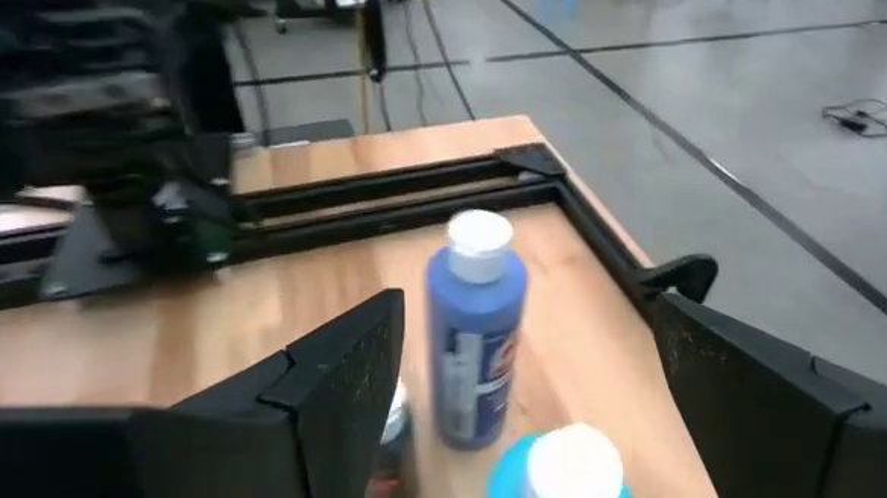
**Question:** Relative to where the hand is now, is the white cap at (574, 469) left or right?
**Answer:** right

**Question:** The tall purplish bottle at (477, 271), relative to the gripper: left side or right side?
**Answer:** left

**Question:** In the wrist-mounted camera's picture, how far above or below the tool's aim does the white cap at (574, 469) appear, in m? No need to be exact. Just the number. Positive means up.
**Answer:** -0.06

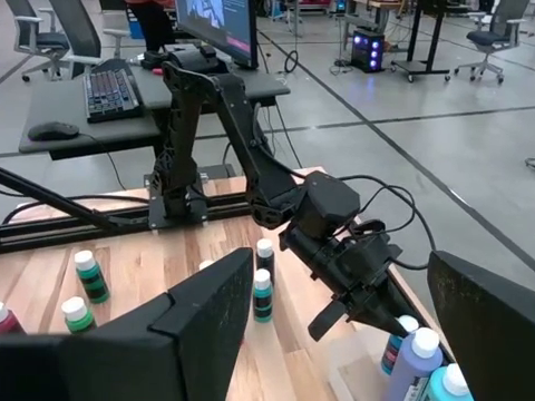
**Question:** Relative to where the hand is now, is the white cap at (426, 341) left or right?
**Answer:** right

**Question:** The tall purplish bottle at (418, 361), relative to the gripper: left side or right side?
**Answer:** right

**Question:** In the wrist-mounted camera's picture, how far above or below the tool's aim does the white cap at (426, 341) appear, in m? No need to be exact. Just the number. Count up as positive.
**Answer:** -0.24

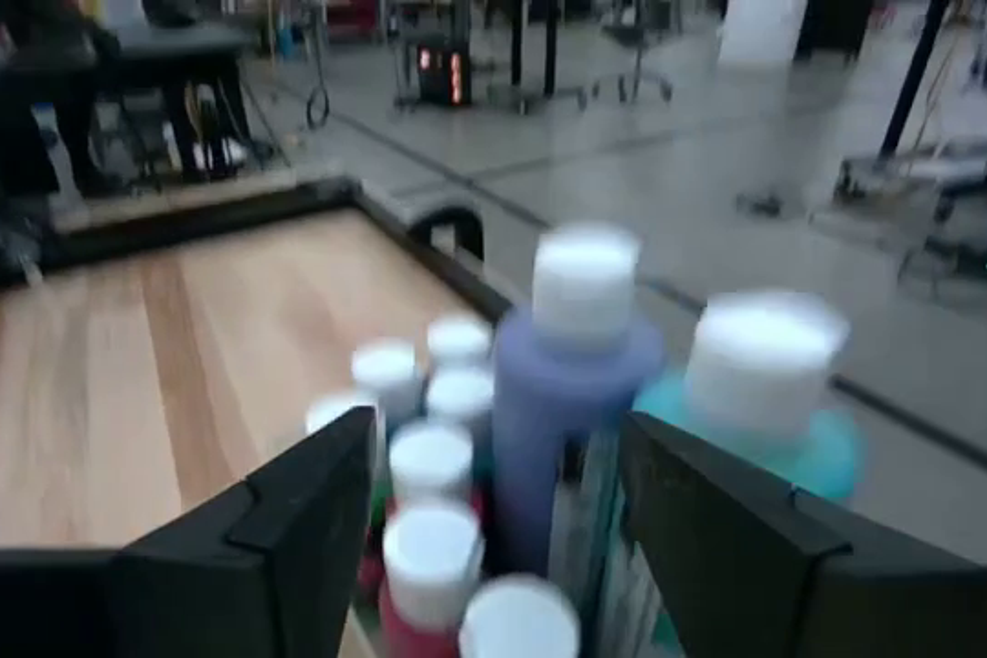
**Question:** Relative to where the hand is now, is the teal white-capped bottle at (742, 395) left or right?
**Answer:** right

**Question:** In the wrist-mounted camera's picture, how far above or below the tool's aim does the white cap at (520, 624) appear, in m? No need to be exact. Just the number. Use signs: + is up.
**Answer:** -0.06

